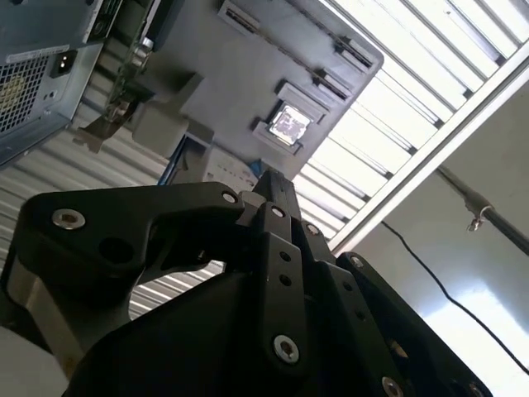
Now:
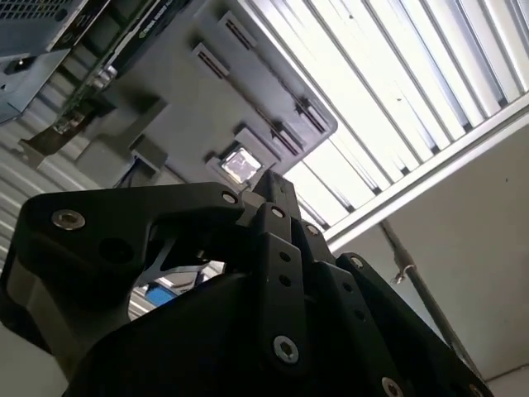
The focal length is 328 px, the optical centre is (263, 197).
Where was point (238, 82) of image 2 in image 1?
[270, 35]
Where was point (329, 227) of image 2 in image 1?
[392, 175]
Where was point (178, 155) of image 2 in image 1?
[224, 128]
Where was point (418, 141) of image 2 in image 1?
[478, 54]
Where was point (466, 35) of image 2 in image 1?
out of view
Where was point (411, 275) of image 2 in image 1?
[489, 217]
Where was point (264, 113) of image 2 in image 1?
[304, 62]
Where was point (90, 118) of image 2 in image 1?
[134, 106]
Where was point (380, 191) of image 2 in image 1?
[442, 123]
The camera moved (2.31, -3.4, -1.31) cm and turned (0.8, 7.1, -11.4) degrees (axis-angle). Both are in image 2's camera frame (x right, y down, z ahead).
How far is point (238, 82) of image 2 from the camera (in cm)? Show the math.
In image 1: (270, 35)
Lens distortion: small
Without the rotation = (270, 35) rotated by (-0.8, -7.1, 11.4) degrees = (261, 41)
Disparity in y = 41 - 82 = -41 px
Pixels from centre = 41 - 197 = -156 px
Depth = (focal length · move down - pixels from centre · move ahead) / disparity = (328 · (-3.4) - (-156) · (-1.31)) / (-41) = (-1115.2 - 204.36) / (-41) = -1319.56 / (-41) = 32.2 cm
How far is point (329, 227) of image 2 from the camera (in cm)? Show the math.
In image 1: (392, 175)
Lens distortion: small
Without the rotation = (392, 175) rotated by (-0.8, -7.1, 11.4) degrees = (348, 201)
Disparity in y = 201 - 227 = -26 px
Pixels from centre = 201 - 197 = 4 px
Depth = (focal length · move down - pixels from centre · move ahead) / disparity = (328 · (-3.4) - 4 · (-1.31)) / (-26) = (-1115.2 - (-5.24)) / (-26) = -1109.96 / (-26) = 42.7 cm
